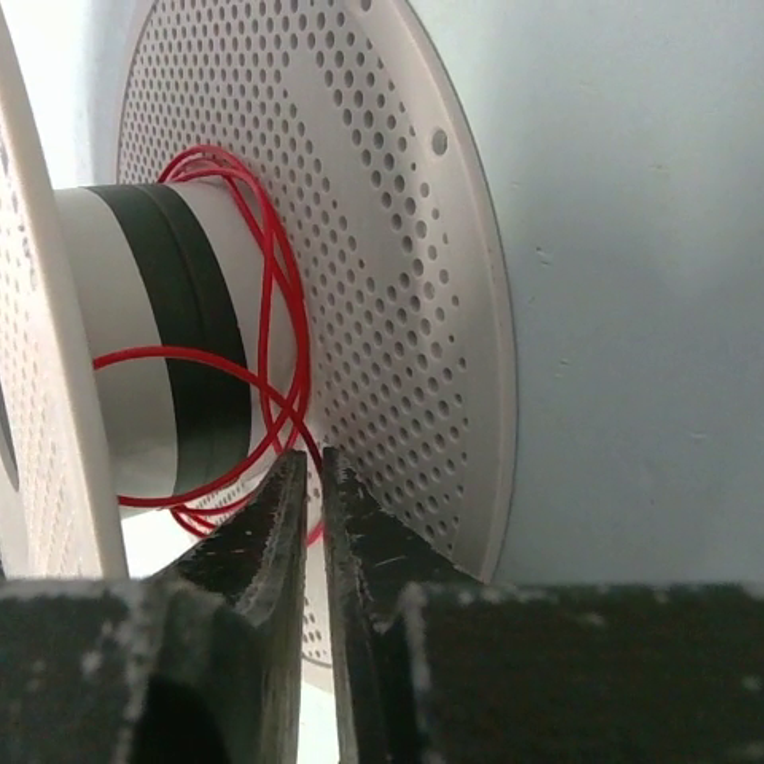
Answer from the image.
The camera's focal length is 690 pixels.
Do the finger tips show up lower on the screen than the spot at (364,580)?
No
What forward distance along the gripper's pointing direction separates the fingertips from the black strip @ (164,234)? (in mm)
44 mm
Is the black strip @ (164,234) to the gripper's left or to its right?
Left
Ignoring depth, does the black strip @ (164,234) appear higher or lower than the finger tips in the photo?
Higher
